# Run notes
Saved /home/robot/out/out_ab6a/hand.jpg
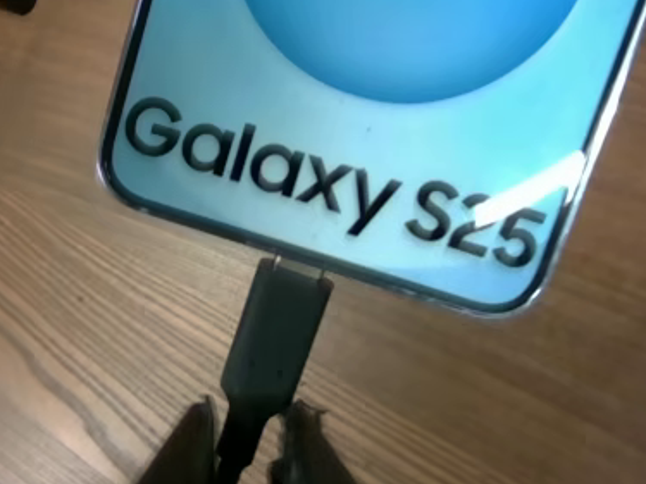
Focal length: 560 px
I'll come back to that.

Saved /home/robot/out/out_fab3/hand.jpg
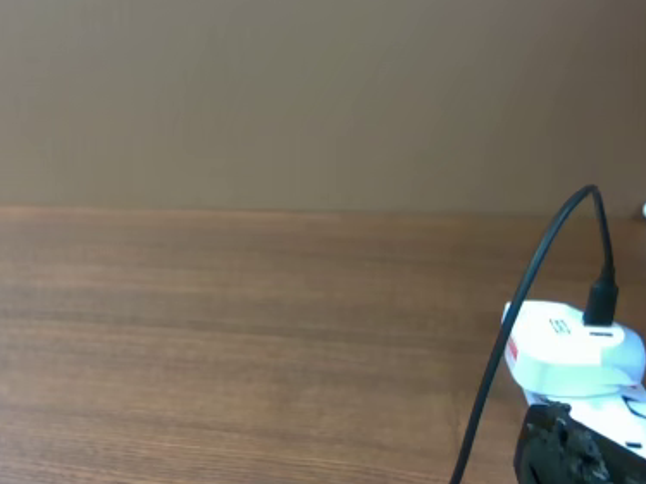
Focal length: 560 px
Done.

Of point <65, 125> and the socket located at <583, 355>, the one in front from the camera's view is the socket located at <583, 355>.
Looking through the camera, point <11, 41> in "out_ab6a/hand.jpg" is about 21.8 inches away.
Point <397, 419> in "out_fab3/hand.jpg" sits 14.2 inches from the camera.
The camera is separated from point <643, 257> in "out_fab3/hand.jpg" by 22.2 inches.
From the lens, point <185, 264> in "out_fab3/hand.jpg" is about 20.9 inches away.
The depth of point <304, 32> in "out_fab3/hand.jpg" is 21.9 inches.
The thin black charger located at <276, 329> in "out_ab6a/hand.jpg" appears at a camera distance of 3.4 inches.
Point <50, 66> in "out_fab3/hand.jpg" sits 22.6 inches from the camera.
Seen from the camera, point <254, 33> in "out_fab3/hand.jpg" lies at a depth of 22.0 inches.
